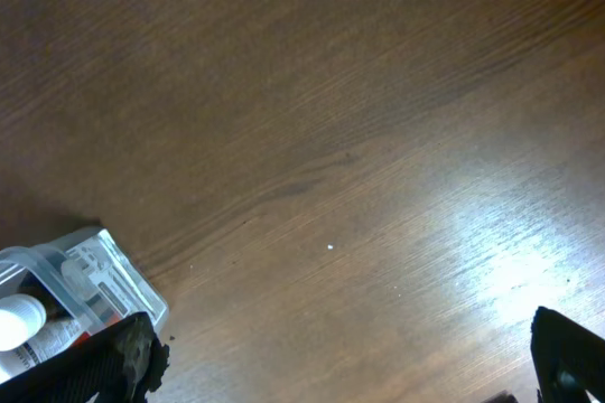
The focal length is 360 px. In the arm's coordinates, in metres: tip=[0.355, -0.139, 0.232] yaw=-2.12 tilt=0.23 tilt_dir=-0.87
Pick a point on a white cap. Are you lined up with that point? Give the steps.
White cap: pixel (12, 319)
Where the gripper would land: (312, 182)
Gap right in the image ≈ -0.186 m
Gap up in the image ≈ -0.064 m
Image right, in the arm's axes = (cos(yaw), sin(yaw)) = (cos(-2.12), sin(-2.12)) = (-0.522, -0.853)
Image up, in the arm's axes = (-sin(yaw), cos(yaw)) = (0.853, -0.522)
Move = gap right × image right + gap up × image up = -0.186 × (-0.522, -0.853) + (-0.064) × (0.853, -0.522) = (0.042, 0.192) m
New position = tip + move = (0.355, -0.139) + (0.042, 0.192) = (0.397, 0.053) m
Distance to move = √(0.042² + 0.192²) = 0.197 m
Lined up (within 0.02 m)? 0.197 ≥ 0.02, so no
